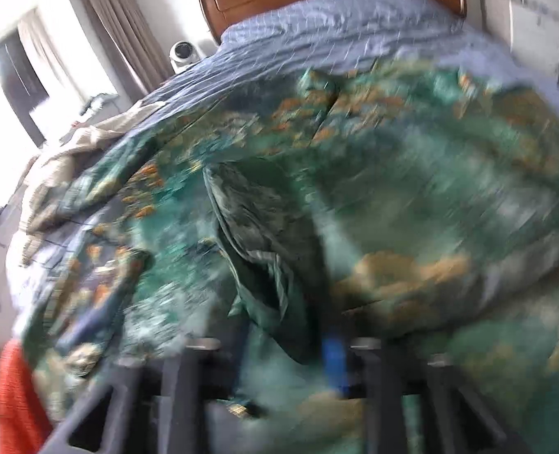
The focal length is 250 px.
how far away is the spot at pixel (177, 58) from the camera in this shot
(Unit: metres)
The camera is 1.565 metres from the spot at pixel (177, 58).
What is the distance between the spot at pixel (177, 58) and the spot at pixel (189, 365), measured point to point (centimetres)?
Estimated: 219.8 centimetres.
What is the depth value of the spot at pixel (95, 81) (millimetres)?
1510 millimetres, roughly.
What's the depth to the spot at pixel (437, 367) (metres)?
That's 0.061 metres.
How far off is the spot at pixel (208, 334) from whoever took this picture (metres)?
About 0.137 metres.
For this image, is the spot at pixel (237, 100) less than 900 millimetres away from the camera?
Yep
